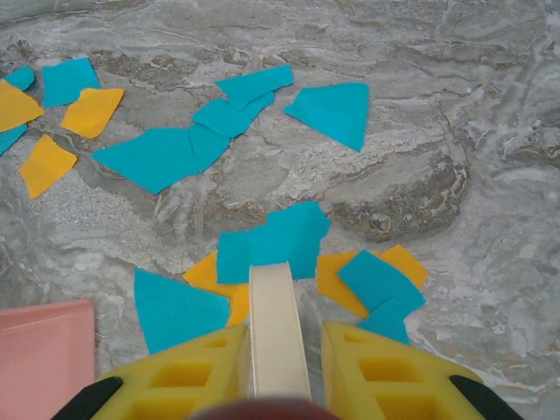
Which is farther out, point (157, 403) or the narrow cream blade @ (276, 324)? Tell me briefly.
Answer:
The narrow cream blade @ (276, 324) is the farther one.
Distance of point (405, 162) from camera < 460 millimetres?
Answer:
Yes.
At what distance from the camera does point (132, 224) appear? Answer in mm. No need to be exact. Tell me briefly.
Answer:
That's 284 millimetres.
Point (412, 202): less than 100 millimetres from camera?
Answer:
No.
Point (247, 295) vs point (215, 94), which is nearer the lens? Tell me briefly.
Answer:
Point (247, 295), it seems.
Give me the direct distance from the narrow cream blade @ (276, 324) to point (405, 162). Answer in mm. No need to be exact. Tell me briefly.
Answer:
Somewhere around 194 millimetres.
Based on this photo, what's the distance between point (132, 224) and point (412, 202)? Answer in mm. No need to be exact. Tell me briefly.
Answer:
Around 231 millimetres.
